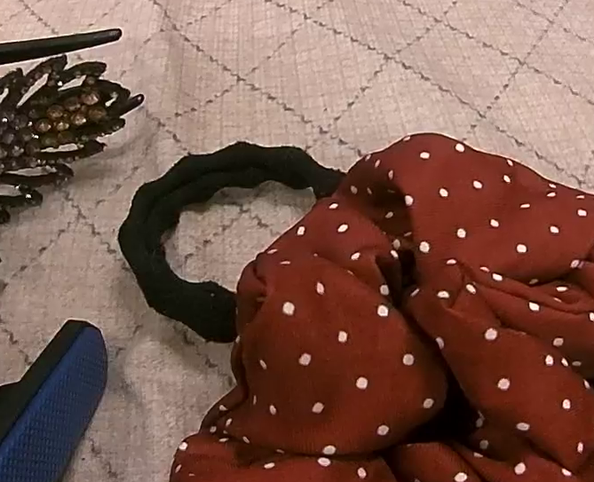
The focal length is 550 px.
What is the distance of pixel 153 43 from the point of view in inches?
6.63

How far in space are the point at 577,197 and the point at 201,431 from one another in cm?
8.5

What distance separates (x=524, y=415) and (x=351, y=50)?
12.9 centimetres

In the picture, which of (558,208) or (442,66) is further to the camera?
(442,66)

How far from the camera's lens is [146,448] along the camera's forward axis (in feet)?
0.331

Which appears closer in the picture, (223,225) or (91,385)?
(91,385)

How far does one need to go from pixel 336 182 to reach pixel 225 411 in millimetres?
62

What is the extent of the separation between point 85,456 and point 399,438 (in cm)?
6.4

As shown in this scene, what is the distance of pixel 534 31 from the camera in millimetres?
174

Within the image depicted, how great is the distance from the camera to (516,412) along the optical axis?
0.236 ft

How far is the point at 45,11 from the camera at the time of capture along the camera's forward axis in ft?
0.591

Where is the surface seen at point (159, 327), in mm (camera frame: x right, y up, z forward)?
(-30, -19, 116)

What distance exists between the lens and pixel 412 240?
89 millimetres

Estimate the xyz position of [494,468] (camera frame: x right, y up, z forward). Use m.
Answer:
(0.028, -0.035, 0.073)

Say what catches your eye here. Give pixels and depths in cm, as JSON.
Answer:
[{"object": "red dotted scrunchie", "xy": [416, 372], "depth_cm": 7.7}]

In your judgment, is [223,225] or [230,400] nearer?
[230,400]

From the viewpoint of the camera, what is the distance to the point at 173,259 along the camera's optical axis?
0.125 metres

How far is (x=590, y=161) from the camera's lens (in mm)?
141
